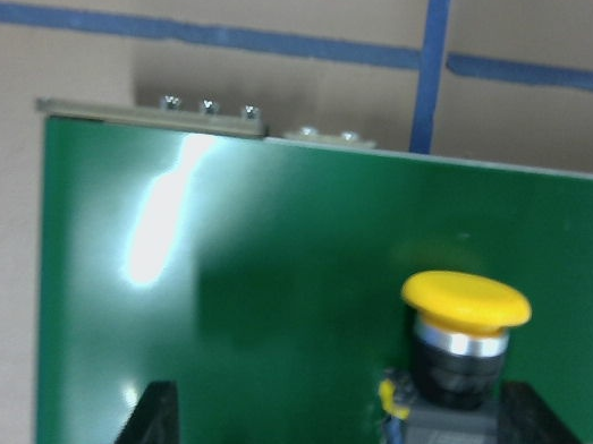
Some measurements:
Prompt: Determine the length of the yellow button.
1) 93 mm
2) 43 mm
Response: 2)

